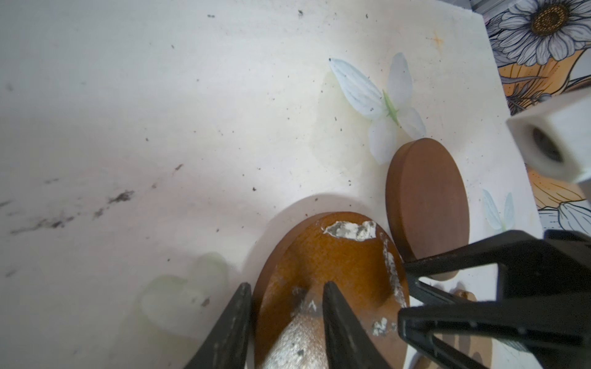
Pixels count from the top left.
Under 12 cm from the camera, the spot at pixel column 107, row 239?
Yes
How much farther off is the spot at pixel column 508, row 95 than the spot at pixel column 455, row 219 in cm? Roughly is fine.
21 cm
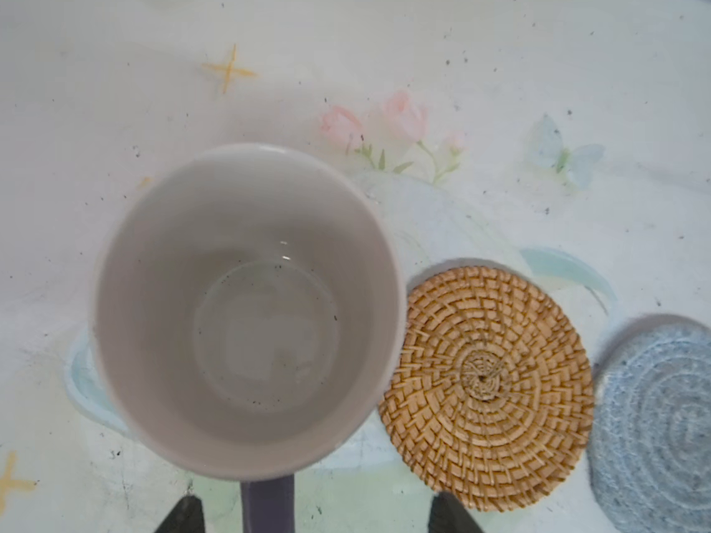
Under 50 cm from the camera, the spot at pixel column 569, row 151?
Yes
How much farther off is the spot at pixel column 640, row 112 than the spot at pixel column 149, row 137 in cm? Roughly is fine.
5 cm
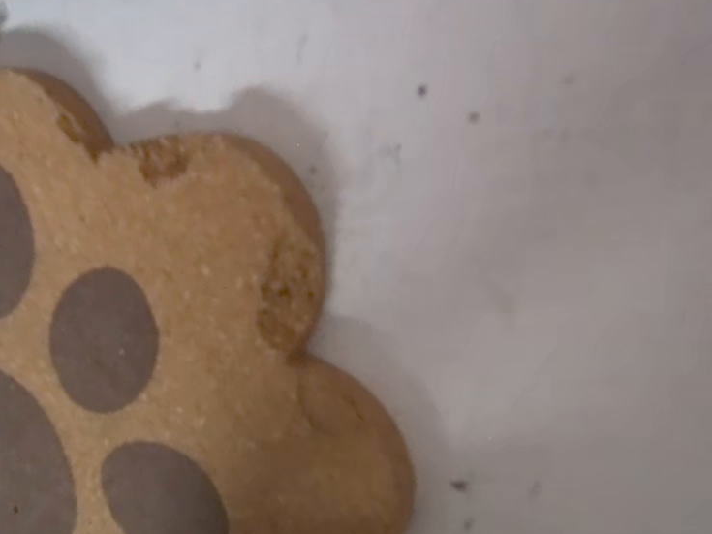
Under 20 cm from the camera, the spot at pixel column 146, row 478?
Yes
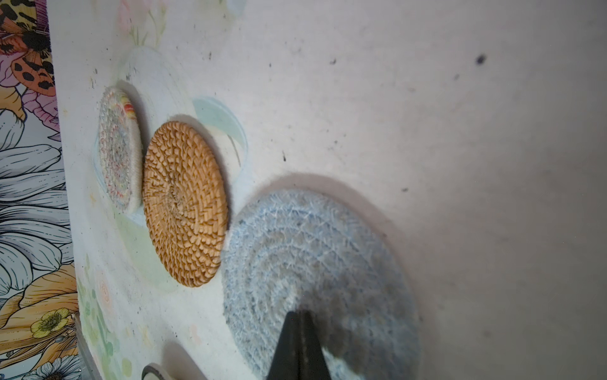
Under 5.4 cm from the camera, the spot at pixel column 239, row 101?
No
